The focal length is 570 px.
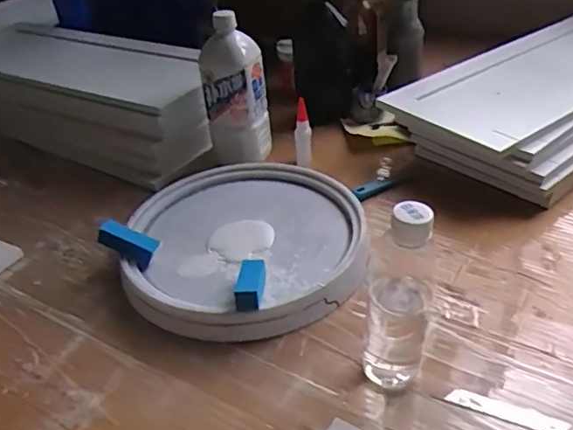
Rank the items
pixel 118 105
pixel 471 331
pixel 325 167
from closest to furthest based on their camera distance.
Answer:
1. pixel 471 331
2. pixel 325 167
3. pixel 118 105

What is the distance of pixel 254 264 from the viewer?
2.024 ft

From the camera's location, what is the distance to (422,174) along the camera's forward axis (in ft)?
2.704

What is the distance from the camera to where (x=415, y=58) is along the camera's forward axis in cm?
102.4

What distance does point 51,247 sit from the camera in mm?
756

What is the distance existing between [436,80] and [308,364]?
54.4 centimetres

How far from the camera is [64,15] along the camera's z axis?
155.8 cm

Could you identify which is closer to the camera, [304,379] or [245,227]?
[304,379]

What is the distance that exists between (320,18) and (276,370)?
579mm

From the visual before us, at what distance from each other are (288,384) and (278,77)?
2.493 ft

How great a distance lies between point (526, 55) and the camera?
0.972 m

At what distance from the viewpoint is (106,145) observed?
55.65 inches

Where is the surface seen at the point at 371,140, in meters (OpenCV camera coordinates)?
(0.141, -0.124, 0.938)

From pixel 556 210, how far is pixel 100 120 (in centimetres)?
104.6

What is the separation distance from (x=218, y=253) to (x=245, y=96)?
0.254 metres

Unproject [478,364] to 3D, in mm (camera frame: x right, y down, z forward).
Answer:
(186, 145, 545)

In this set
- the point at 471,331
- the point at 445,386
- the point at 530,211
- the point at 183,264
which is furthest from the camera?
the point at 530,211

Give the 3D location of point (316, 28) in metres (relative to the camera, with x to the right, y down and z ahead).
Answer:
(0.048, -0.299, 0.909)

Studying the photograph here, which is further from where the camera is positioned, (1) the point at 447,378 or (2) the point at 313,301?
(2) the point at 313,301

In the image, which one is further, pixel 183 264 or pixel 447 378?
pixel 183 264

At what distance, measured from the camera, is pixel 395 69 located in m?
1.024

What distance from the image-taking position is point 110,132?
4.603ft

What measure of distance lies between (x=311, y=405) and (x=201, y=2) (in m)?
1.020
